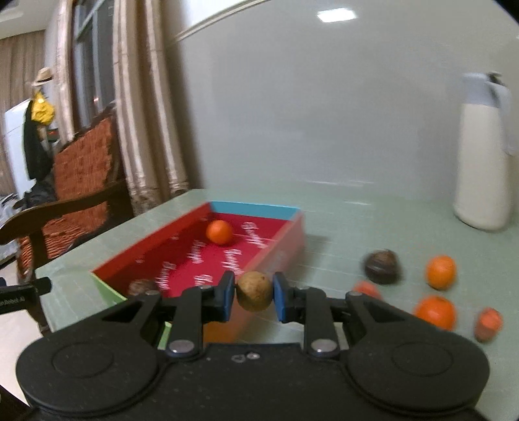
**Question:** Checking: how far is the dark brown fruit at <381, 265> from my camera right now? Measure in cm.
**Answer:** 23.3 centimetres

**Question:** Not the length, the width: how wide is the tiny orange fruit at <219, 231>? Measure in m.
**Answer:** 0.042 metres

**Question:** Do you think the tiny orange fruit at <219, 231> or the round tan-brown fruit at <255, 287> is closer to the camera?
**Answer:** The round tan-brown fruit

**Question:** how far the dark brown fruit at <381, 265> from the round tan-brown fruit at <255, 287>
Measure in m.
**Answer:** 0.183 metres

